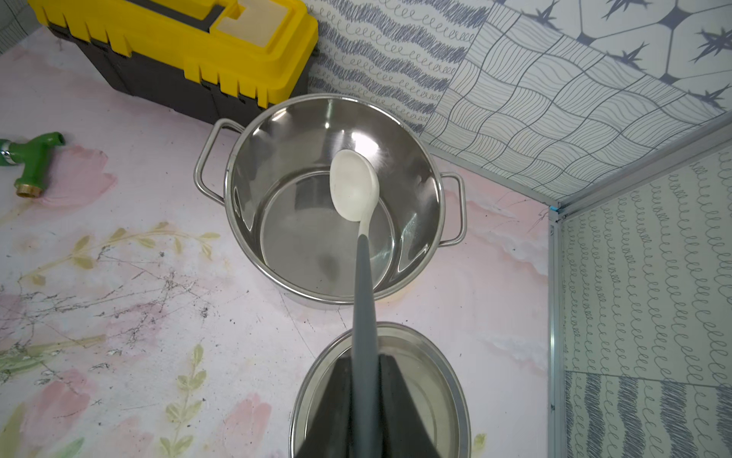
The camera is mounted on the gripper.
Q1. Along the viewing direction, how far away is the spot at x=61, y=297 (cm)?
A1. 35.0 centimeters

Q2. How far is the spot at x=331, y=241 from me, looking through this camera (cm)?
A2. 45.7 centimeters

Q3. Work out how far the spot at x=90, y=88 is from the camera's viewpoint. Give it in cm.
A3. 46.8 centimeters

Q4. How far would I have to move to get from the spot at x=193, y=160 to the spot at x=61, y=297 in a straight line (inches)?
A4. 9.9 inches

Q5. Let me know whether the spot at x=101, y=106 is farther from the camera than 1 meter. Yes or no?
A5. No

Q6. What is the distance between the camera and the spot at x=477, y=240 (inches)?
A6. 20.6 inches

